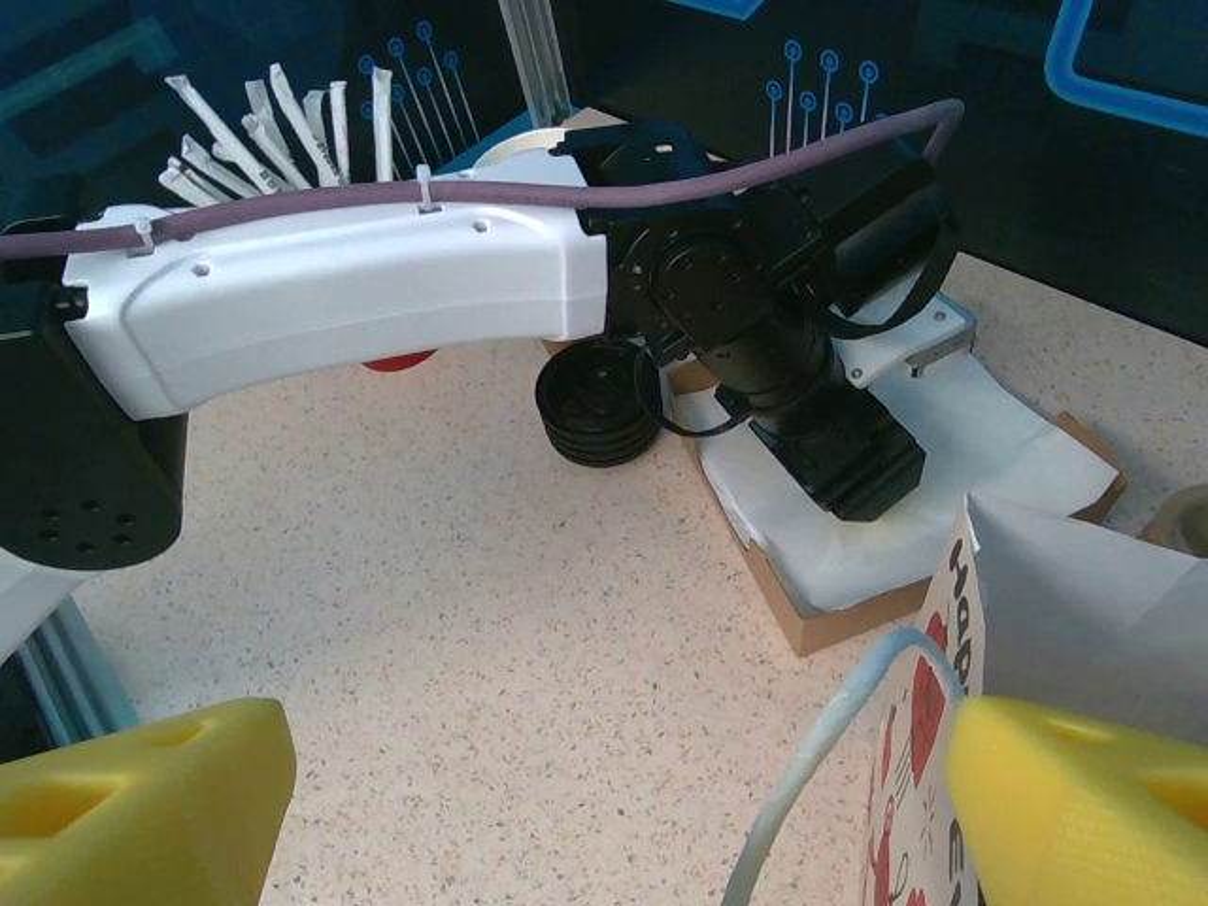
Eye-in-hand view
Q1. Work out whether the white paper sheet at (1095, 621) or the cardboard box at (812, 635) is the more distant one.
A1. cardboard box

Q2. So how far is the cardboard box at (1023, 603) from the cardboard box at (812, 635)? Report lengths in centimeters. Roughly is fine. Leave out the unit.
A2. 21

